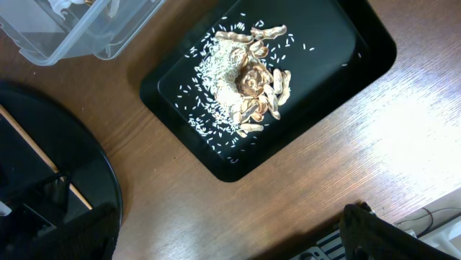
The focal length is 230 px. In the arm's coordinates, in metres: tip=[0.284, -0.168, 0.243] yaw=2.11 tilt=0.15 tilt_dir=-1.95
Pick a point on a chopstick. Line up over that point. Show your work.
Chopstick: pixel (31, 143)
Spot straight below the gripper: (245, 101)
Gap right in the image ~ -0.351 m
Gap up in the image ~ -0.078 m
Image right, in the arm's axes = (cos(yaw), sin(yaw)) = (cos(2.11), sin(2.11)) = (-0.513, 0.858)
Image up, in the arm's axes = (-sin(yaw), cos(yaw)) = (-0.858, -0.513)
Move = gap right * image right + gap up * image up = -0.351 * (-0.513, 0.858) + (-0.078) * (-0.858, -0.513) = (0.247, -0.261) m
Target = tip + move = (0.284, -0.168) + (0.247, -0.261) = (0.531, -0.429) m
Length of the move = sqrt(0.247**2 + (-0.261)**2) = 0.359 m
Lined up already (within 0.02 m)? 0.359 >= 0.02, so no
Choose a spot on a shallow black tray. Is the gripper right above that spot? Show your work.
Shallow black tray: pixel (338, 27)
Spot straight below the gripper: (245, 101)
Gap right in the image ~ 0.113 m
Gap up in the image ~ 0.094 m
Image right, in the arm's axes = (cos(yaw), sin(yaw)) = (cos(2.11), sin(2.11)) = (-0.513, 0.858)
Image up, in the arm's axes = (-sin(yaw), cos(yaw)) = (-0.858, -0.513)
Move = gap right * image right + gap up * image up = 0.113 * (-0.513, 0.858) + 0.094 * (-0.858, -0.513) = (-0.139, 0.049) m
Target = tip + move = (0.284, -0.168) + (-0.139, 0.049) = (0.145, -0.119) m
Length of the move = sqrt((-0.139)**2 + 0.049**2) = 0.147 m
Lined up (within 0.02 m)? 0.147 >= 0.02, so no
